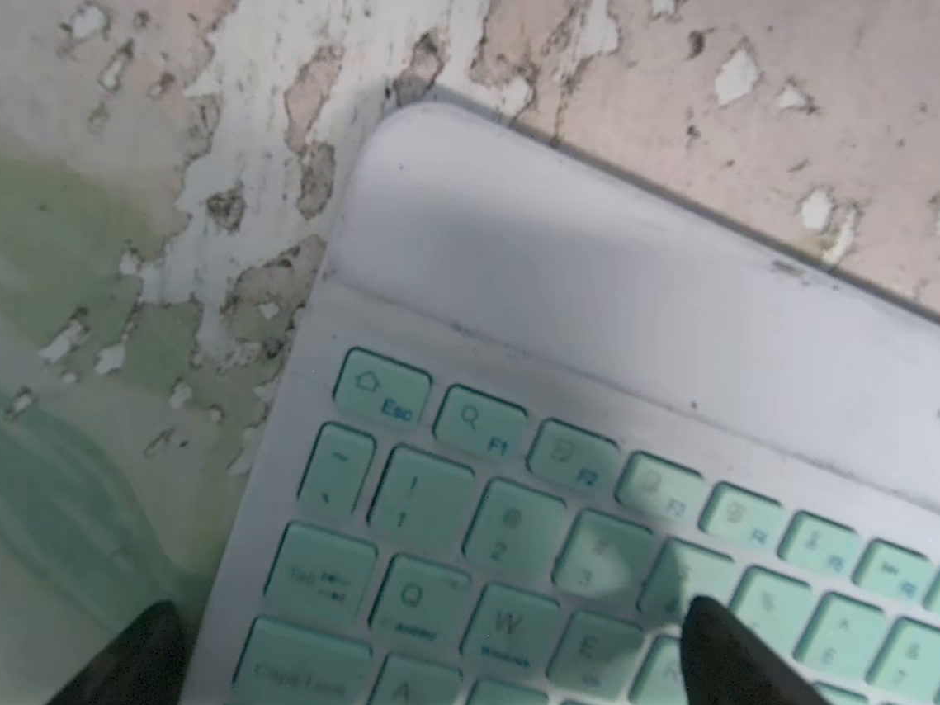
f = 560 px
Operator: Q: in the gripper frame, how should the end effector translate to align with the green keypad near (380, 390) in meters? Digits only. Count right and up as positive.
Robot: (-0.009, 0.036)
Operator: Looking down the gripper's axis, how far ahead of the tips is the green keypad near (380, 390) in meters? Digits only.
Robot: 0.006
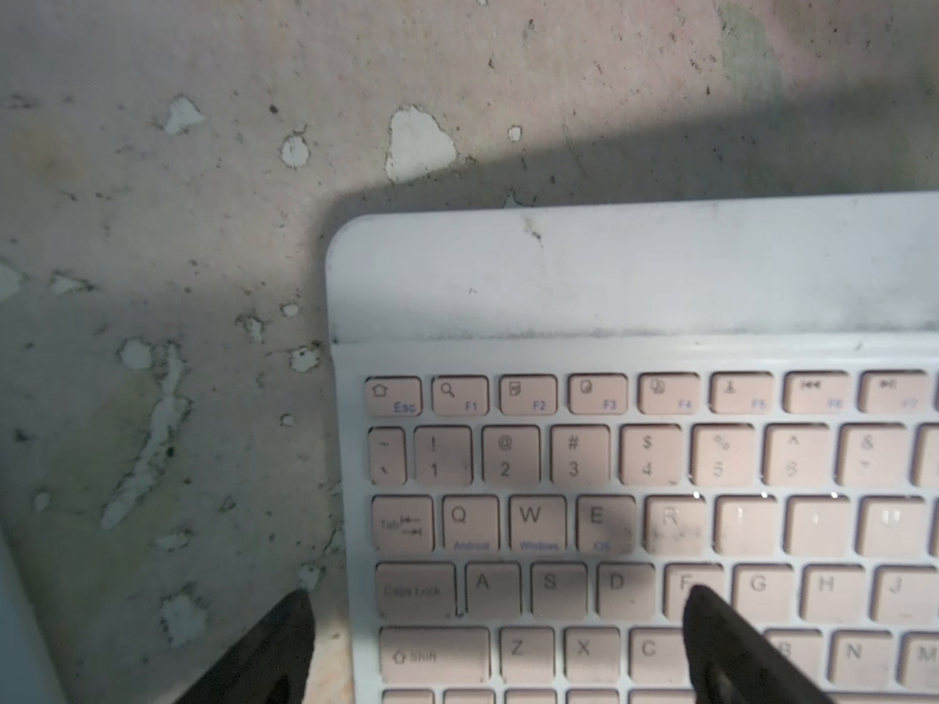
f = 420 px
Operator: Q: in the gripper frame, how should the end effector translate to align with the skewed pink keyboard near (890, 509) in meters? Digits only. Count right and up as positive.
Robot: (0.092, 0.010)
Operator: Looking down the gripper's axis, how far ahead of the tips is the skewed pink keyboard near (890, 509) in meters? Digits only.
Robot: 0.010
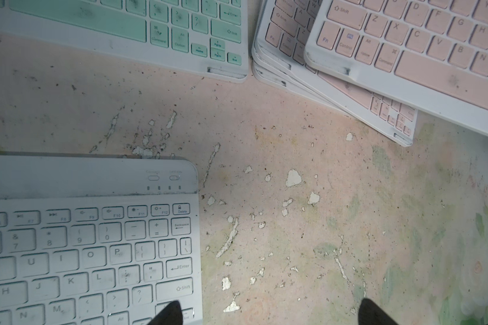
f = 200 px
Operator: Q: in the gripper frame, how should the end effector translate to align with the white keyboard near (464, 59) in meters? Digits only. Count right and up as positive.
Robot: (0.158, 0.100)
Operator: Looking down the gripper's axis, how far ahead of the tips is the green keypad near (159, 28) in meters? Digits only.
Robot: 0.149
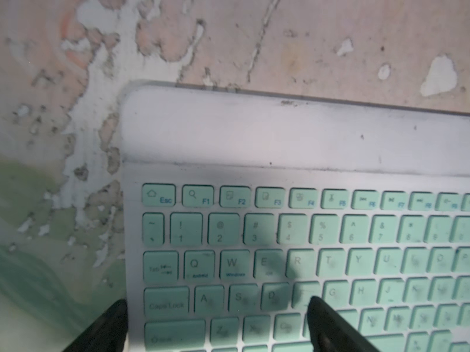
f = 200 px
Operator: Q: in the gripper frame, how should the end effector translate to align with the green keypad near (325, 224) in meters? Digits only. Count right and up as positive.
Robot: (0.049, 0.031)
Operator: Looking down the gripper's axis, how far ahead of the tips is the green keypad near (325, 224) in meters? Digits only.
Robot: 0.011
